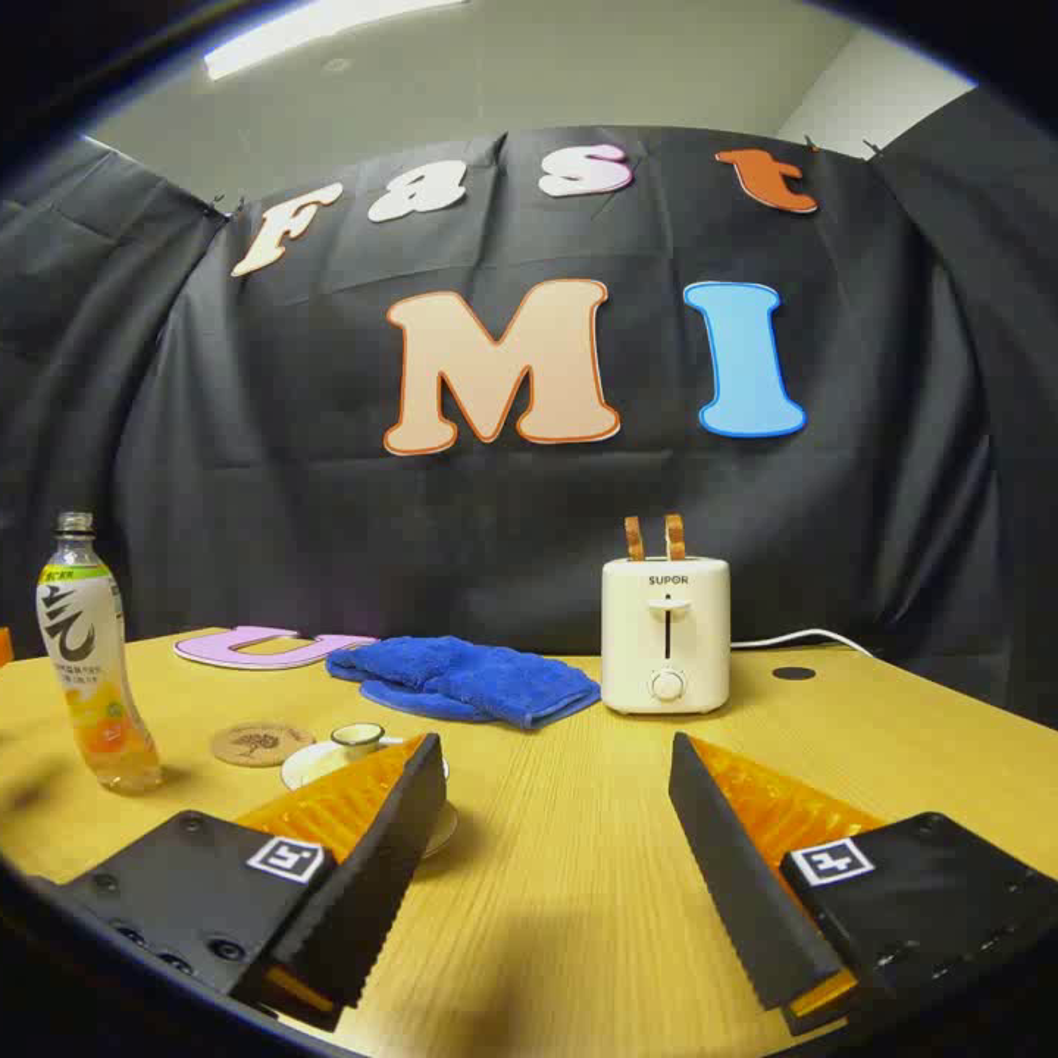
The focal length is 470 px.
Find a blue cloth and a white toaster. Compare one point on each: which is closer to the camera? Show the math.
Blue cloth: pixel (460, 679), depth: about 49.4 cm
White toaster: pixel (666, 632), depth: about 44.3 cm
Compare the depths: 44.3 < 49.4
Closer: white toaster
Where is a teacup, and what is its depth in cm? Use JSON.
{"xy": [354, 744], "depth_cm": 19.7}
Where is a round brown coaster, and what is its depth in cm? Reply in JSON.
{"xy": [260, 744], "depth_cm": 31.3}
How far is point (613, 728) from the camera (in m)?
0.433
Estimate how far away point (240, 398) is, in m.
0.828
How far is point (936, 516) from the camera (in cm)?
60.2
